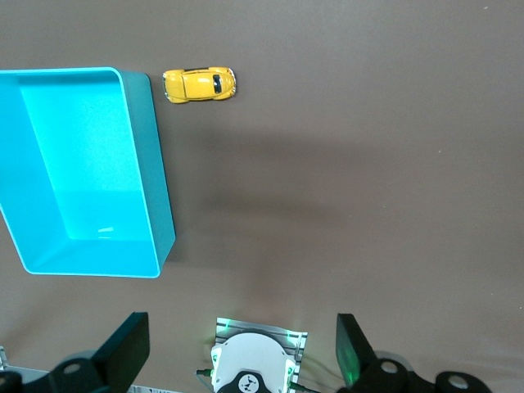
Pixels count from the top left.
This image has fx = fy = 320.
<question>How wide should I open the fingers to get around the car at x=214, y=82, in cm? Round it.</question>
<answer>Just about 4 centimeters.</answer>
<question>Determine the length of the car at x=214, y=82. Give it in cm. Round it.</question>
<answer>Around 11 centimeters long.</answer>
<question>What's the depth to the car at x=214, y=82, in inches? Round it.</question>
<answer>18 inches from the camera.</answer>
